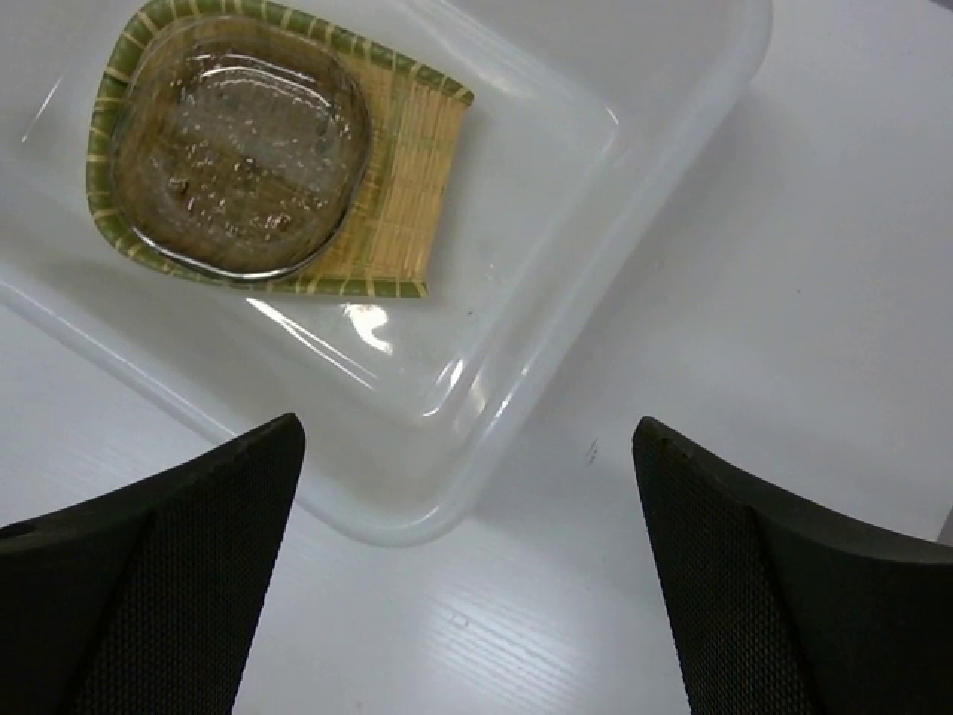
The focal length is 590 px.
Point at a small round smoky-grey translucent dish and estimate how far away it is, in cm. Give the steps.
Position in the image: (240, 149)
Opposite edges: (195, 268), (282, 32)
Span in the image = √((282 − 195)² + (268 − 32)²) = 252 px
Actual span ≈ 14.8 cm
Depth = focal length × actual span ÷ span in the image = 590 × 14.8 ÷ 252 = 34.7 cm
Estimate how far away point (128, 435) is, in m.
0.376
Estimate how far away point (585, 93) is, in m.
0.375
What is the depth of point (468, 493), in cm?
25.1
